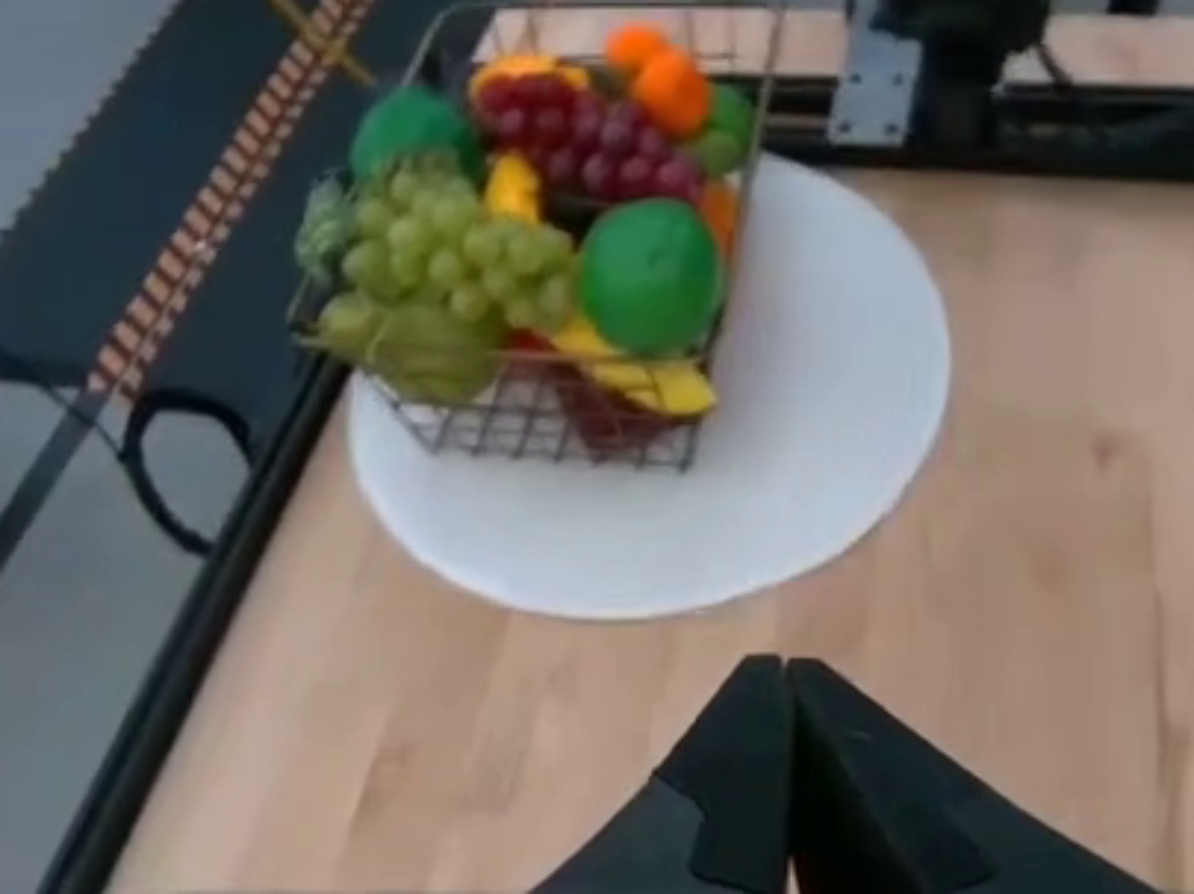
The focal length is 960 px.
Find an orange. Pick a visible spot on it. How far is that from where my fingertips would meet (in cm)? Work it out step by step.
Where the fingertips would meet: at (791, 704), depth: about 11.0 cm
Orange: at (673, 87), depth: about 52.7 cm
Ahead = object depth - fingertip depth = 52.7 - 11.0 = 41.7 cm
Right of the fingertips: about -2.6 cm
Down from the fingertips: about -26.9 cm
Total distance = sqrt(ahead^2 + right^2 + down^2) = sqrt(41.7^2 + (-2.6)^2 + (-26.9)^2) = 49.7 cm
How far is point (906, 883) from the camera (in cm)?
6.5
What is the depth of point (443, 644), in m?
0.51
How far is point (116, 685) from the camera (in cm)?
150.4
